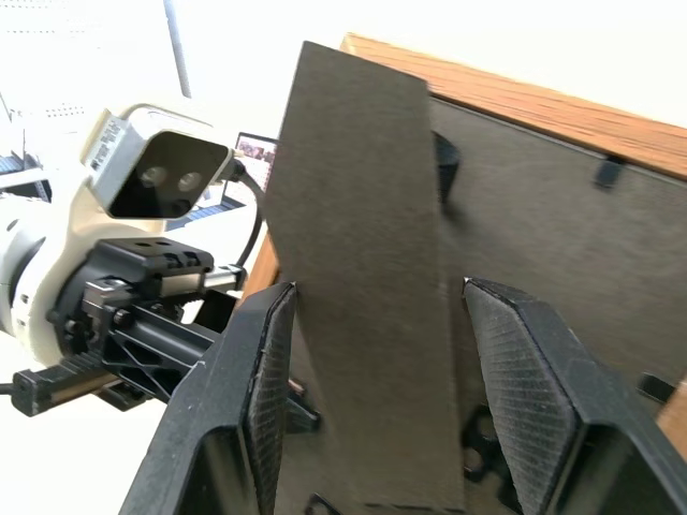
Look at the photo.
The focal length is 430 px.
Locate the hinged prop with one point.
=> (366, 279)
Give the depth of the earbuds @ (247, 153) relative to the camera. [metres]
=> This photo doesn't show any earbuds.
